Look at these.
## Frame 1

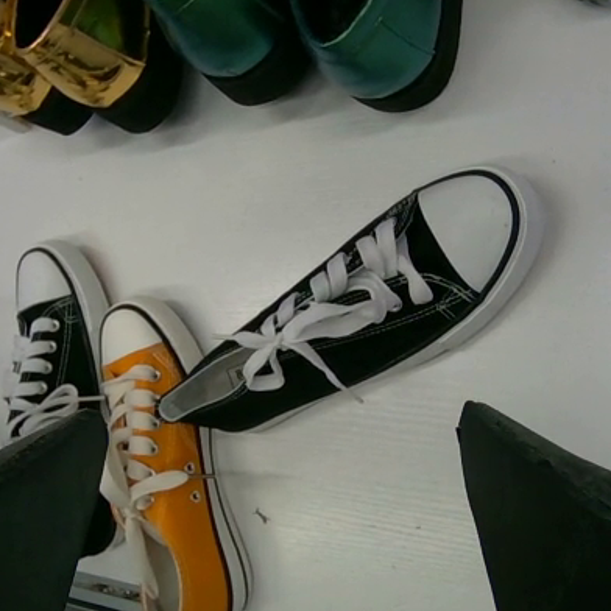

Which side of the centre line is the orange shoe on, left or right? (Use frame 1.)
left

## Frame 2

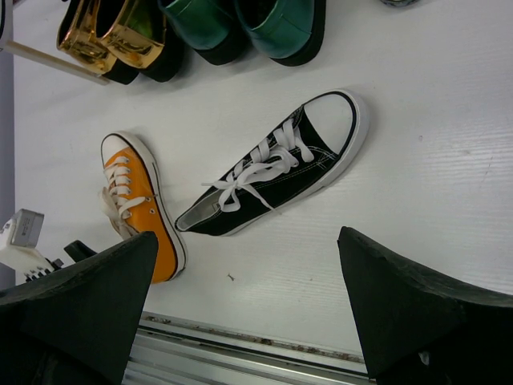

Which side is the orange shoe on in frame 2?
left

